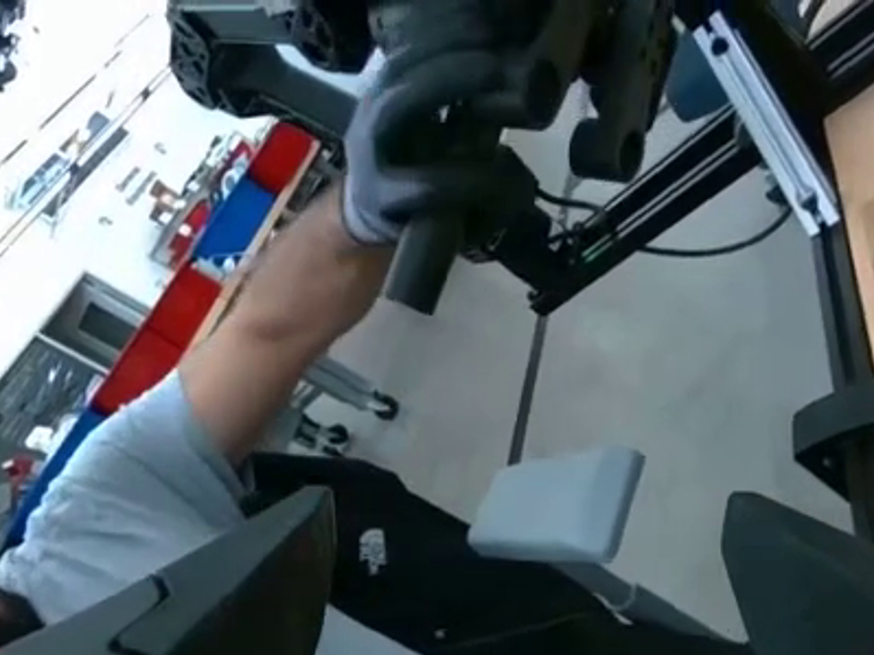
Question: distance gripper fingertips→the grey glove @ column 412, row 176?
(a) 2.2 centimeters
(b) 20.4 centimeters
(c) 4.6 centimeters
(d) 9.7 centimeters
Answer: b

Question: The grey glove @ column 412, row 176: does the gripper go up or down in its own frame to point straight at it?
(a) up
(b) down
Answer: a

